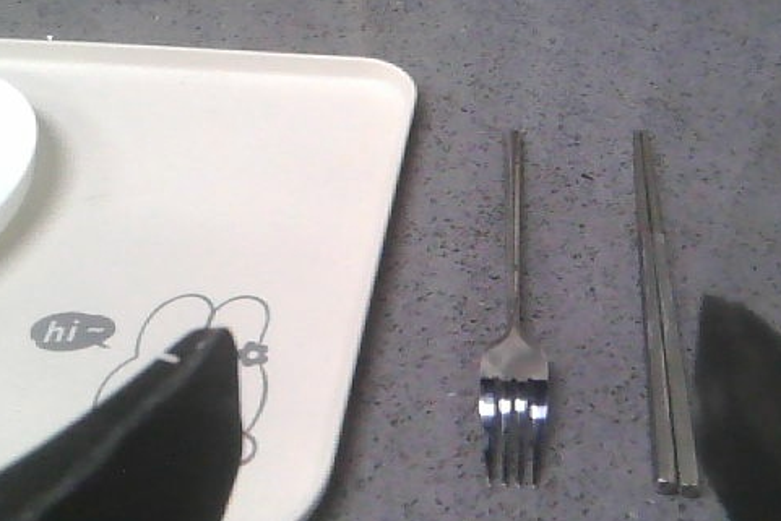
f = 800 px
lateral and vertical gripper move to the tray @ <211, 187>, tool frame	0.12 meters to the left, then 0.07 meters down
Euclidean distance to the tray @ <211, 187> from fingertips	0.28 meters
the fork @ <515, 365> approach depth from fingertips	0.15 meters
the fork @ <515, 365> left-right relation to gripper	right
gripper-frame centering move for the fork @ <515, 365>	0.02 meters to the right, then 0.10 meters down
